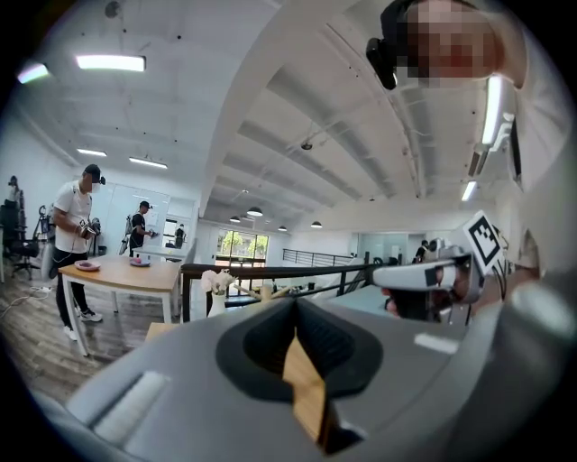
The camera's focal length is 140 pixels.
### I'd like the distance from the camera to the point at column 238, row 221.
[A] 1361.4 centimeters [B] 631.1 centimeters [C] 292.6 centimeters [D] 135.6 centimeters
B

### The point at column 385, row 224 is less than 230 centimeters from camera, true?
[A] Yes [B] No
B

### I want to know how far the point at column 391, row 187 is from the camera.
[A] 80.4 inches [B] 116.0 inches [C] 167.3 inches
C

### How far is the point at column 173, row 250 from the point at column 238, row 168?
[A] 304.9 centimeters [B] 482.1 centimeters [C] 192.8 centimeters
A

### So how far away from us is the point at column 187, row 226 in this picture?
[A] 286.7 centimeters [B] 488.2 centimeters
B

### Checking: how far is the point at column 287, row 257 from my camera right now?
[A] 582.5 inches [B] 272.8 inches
B

